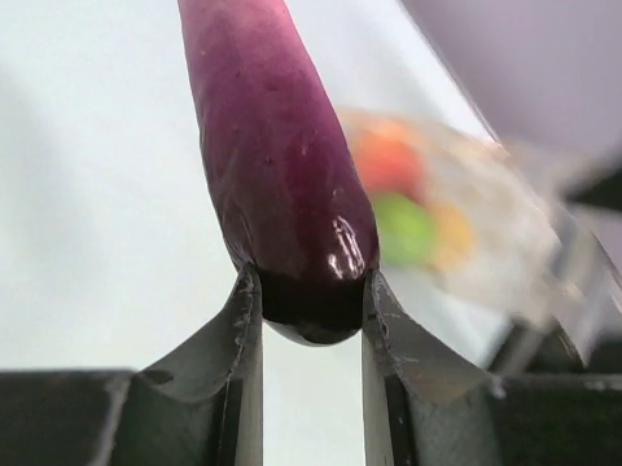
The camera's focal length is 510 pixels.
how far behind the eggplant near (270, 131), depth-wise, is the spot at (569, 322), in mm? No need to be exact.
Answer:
approx. 587 millimetres
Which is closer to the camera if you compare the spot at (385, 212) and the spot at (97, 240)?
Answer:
the spot at (97, 240)
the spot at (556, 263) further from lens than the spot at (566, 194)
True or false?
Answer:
true
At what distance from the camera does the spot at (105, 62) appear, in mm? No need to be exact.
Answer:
approx. 469 millimetres
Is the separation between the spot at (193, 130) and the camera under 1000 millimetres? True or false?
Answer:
true
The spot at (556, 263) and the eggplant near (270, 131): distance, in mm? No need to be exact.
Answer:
approx. 728 millimetres
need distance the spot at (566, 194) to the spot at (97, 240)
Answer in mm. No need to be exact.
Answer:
approx. 406 millimetres
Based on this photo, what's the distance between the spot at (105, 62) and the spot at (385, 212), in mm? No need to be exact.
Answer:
approx. 301 millimetres
